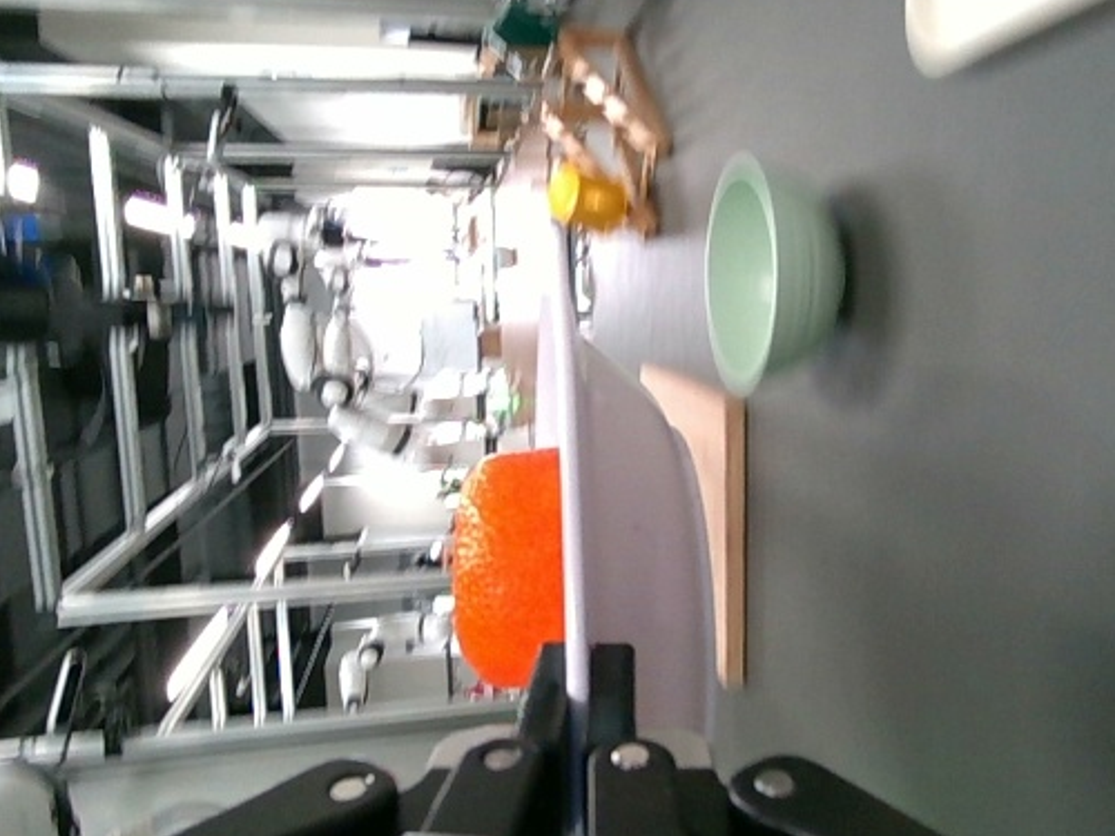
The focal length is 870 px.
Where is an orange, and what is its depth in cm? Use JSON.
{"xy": [507, 567], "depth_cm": 20.2}
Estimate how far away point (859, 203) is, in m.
0.479
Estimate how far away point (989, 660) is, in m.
0.374
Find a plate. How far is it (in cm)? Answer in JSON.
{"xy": [625, 469], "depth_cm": 18.7}
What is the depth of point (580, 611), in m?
0.155
